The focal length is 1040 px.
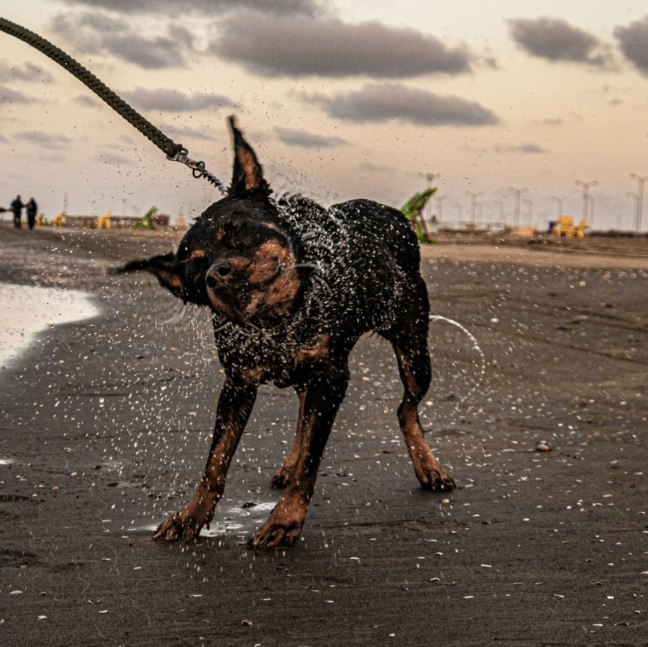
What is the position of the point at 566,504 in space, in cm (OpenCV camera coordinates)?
(124, 92, 532)

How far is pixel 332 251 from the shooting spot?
16.4 ft

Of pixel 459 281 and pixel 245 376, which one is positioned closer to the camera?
pixel 245 376

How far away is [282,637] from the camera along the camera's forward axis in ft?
11.6

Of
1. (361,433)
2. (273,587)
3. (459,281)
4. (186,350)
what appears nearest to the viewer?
(273,587)

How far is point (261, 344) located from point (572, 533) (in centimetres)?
170

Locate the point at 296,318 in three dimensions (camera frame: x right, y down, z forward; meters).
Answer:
(-0.12, -0.02, 4.51)

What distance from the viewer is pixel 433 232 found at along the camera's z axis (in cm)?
5128

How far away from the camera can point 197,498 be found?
4719 mm

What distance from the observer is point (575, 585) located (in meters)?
4.11

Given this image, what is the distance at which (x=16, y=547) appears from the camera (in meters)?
4.42

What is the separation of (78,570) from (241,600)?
0.73 metres

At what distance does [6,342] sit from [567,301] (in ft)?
25.9

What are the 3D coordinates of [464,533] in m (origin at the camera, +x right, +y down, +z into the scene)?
(0.65, 0.97, 4.82)

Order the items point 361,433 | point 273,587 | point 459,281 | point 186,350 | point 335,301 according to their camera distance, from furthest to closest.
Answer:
point 459,281, point 186,350, point 361,433, point 335,301, point 273,587

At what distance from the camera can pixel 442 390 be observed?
27.9 ft

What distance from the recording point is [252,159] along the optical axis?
14.9 ft

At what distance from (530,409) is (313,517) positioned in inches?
131

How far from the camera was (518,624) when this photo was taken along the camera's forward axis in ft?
12.1

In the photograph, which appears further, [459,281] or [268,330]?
[459,281]

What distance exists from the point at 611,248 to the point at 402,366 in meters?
29.2

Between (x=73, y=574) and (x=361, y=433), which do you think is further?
(x=361, y=433)

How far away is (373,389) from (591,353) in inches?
123
